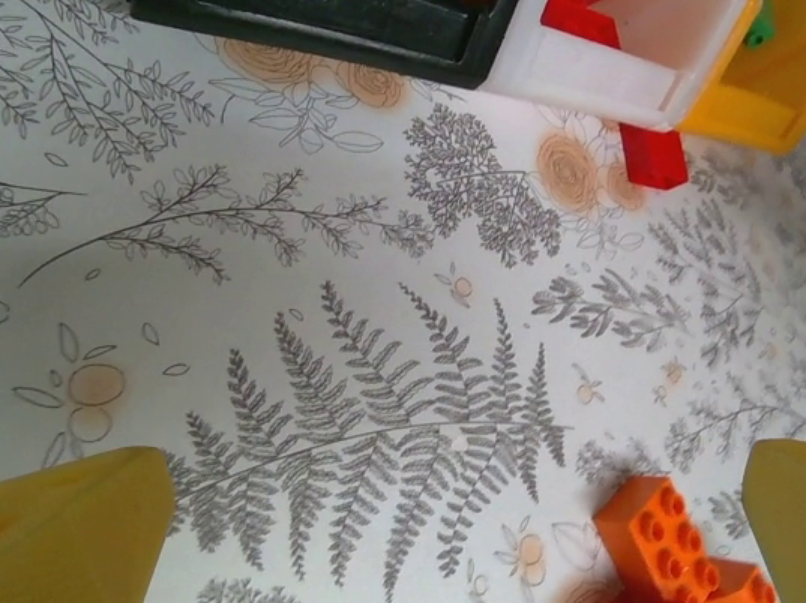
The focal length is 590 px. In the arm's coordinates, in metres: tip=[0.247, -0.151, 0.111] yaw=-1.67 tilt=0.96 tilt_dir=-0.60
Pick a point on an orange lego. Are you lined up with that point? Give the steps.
Orange lego: at (650, 539)
Spot straight below the gripper: (266, 471)
Error right in the image ~ 0.140 m
Error up in the image ~ -0.025 m
Image right, in the arm's axes = (cos(yaw), sin(yaw)) = (cos(-1.67), sin(-1.67)) = (-0.099, -0.995)
Image up, in the arm's axes = (-sin(yaw), cos(yaw)) = (0.995, -0.099)
Move = error right * image right + error up * image up = 0.140 * (-0.099, -0.995) + (-0.025) * (0.995, -0.099) = (-0.039, -0.137) m
New position = tip + move = (0.247, -0.151) + (-0.039, -0.137) = (0.208, -0.288) m
Distance to move = sqrt((-0.039)**2 + (-0.137)**2) = 0.142 m
Lined up (within 0.02 m)? 0.142 >= 0.02, so no
